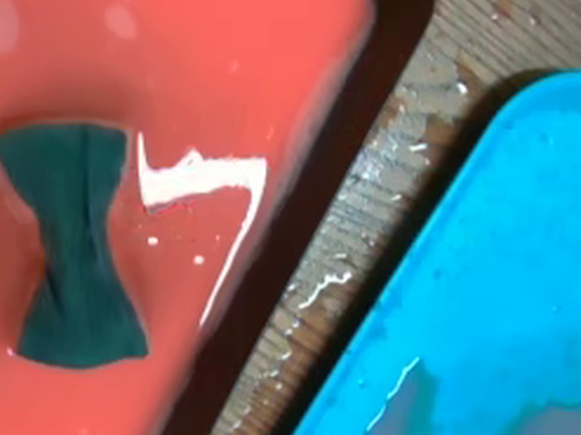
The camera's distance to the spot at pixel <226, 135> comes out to 12.0 inches.
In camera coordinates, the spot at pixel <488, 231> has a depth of 13.6 inches.
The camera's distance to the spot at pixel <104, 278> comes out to 10.7 inches.
